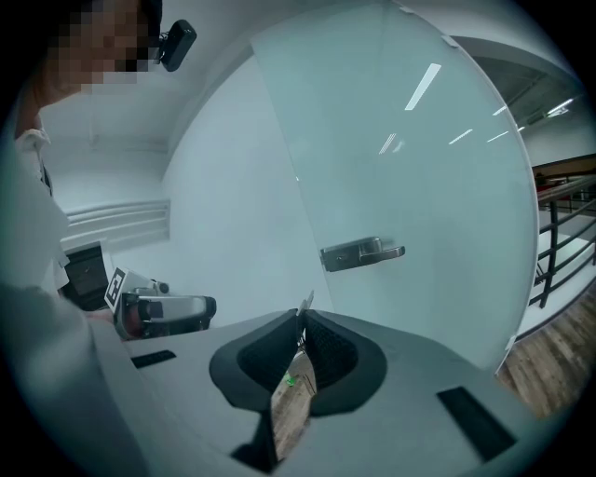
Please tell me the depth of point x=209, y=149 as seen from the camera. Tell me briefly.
The z-distance from the camera to point x=209, y=149 is 784 mm.
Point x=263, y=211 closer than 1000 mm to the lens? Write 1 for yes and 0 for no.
1
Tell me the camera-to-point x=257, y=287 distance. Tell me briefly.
The distance from the camera to point x=257, y=287 is 663 mm.
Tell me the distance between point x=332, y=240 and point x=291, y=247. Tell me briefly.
In the real scene, point x=332, y=240 and point x=291, y=247 are separated by 169 mm, point to point.
